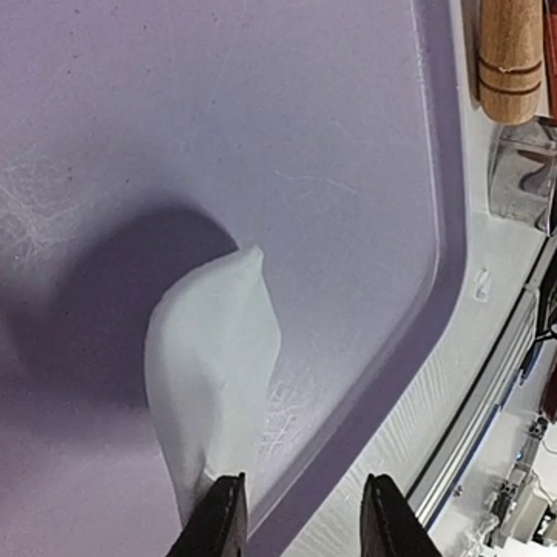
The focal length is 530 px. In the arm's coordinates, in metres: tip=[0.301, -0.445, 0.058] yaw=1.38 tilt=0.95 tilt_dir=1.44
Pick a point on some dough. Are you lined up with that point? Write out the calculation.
Dough: pixel (209, 360)
Where the gripper would land, going straight down: (200, 426)
Gap right in the picture ≈ 0.010 m
Gap up in the picture ≈ 0.010 m
Picture right, in the arm's axes = (cos(yaw), sin(yaw)) = (cos(1.38), sin(1.38)) = (0.190, 0.982)
Picture up, in the arm's axes = (-sin(yaw), cos(yaw)) = (-0.982, 0.190)
Move = gap right * picture right + gap up * picture up = 0.010 * (0.190, 0.982) + 0.010 * (-0.982, 0.190) = (-0.008, 0.012) m
Target = tip + move = (0.301, -0.445) + (-0.008, 0.012) = (0.293, -0.433) m
Length of the move = sqrt((-0.008)^2 + 0.012^2) = 0.014 m
Lined up (within 0.02 m)? 0.014 < 0.02, so yes
